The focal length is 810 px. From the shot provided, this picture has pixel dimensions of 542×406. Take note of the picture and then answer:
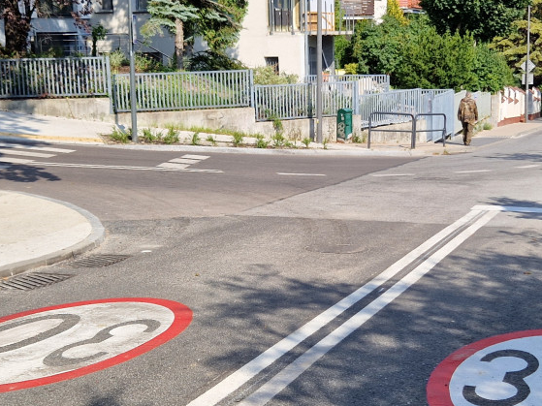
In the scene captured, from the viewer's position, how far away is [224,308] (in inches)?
270

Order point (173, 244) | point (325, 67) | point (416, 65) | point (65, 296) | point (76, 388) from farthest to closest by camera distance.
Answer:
point (325, 67) → point (416, 65) → point (173, 244) → point (65, 296) → point (76, 388)

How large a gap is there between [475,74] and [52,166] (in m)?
29.5

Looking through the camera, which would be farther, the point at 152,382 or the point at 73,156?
the point at 73,156

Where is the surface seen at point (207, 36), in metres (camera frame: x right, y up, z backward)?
(-2.60, 6.80, -33.03)

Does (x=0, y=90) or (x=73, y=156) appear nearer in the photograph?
(x=73, y=156)

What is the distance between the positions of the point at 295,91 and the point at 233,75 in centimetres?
230

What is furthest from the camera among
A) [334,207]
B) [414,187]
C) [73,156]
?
[73,156]

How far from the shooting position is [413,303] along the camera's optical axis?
6830 millimetres

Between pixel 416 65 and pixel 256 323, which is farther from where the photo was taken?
pixel 416 65

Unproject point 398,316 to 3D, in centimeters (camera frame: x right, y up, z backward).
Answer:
(103, -91, -647)

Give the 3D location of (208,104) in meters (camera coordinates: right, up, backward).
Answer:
(-2.08, 3.34, -27.40)

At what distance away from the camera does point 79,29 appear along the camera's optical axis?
4099 centimetres

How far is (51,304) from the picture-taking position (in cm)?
729

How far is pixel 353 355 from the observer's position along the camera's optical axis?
558 cm

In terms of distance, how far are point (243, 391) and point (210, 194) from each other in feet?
29.4

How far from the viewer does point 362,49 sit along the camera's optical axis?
40.4m

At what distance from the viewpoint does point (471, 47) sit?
1548 inches

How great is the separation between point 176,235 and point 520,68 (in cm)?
5132

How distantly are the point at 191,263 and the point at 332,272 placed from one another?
5.20 ft

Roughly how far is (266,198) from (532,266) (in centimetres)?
599

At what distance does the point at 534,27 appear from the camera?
56717mm

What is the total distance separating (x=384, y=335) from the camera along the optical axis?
5.99 meters
